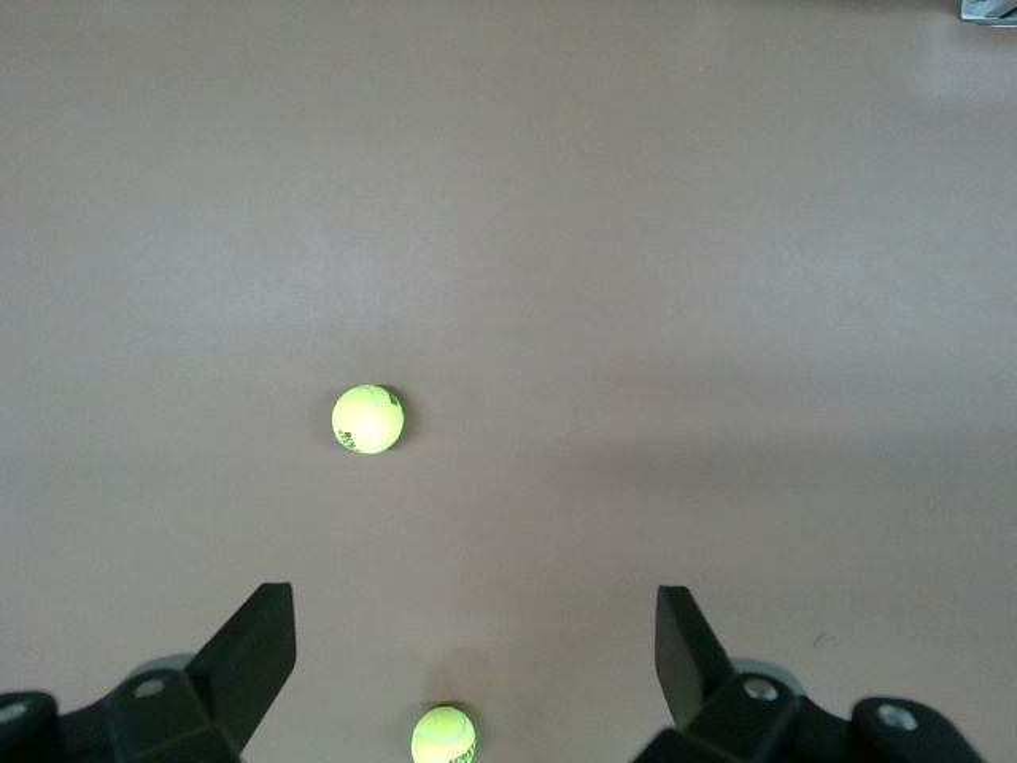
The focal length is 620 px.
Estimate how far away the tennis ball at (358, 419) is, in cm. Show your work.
True size: about 6.7 cm
Opposite edges: (332, 419), (402, 419)
Size in pixels = 402 - 332 = 70 px
Distance from the camera = focal length * true size / size in pixels = 620 * 6.7 / 70 = 59.3 cm
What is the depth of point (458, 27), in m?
0.603
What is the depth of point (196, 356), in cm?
63.7
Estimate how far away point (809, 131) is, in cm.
61.8
